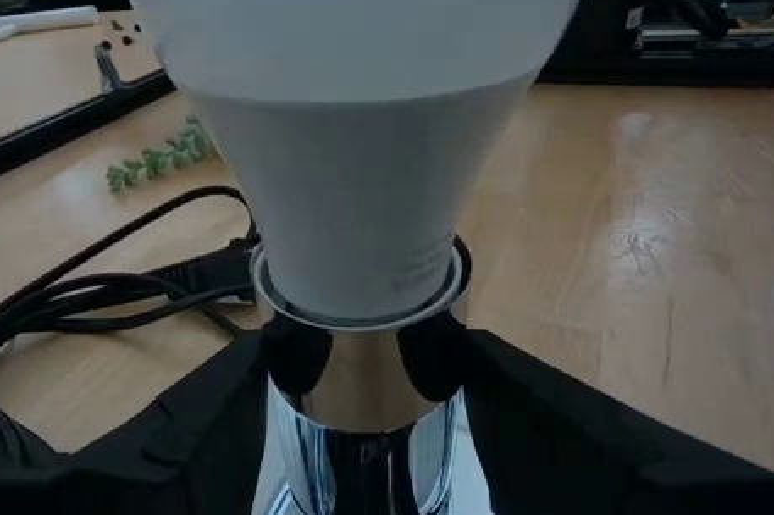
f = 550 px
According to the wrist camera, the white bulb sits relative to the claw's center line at 5.5 centimeters up.
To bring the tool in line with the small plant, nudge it left.
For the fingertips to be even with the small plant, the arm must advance 27.9 centimeters.
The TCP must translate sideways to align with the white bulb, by 0.6 centimeters to the left.
